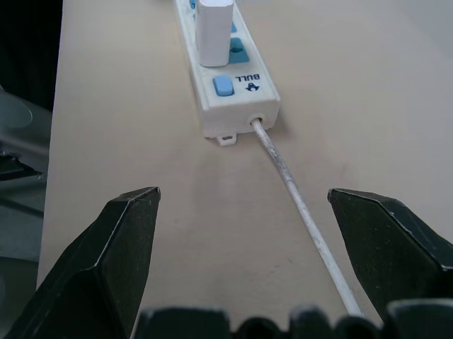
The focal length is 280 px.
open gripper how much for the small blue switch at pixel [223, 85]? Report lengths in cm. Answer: 1.3 centimetres
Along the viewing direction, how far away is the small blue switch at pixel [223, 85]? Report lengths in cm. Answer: 19.5 centimetres
